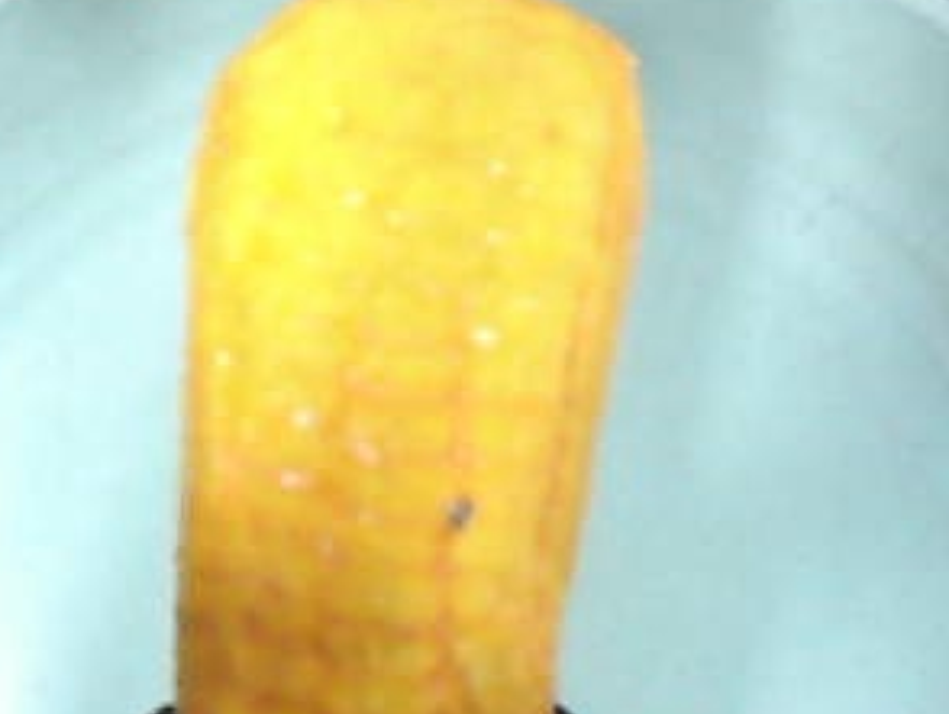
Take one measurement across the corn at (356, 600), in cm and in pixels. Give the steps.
Physical size ≈ 2.9 cm
Edges: (178, 593), (562, 610)
Size in the image = √((562 − 178)² + (610 − 593)²) = 384 px
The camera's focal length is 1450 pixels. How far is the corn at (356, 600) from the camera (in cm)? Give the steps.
Depth = focal length × physical size ÷ size in the image = 1450 × 2.9 ÷ 384 = 11.0 cm
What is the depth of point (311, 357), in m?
0.101
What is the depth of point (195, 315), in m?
0.108
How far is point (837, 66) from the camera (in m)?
0.173
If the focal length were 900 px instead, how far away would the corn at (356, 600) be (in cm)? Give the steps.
Depth = focal length × physical size ÷ size in the image = 900 × 2.9 ÷ 384 = 6.8 cm
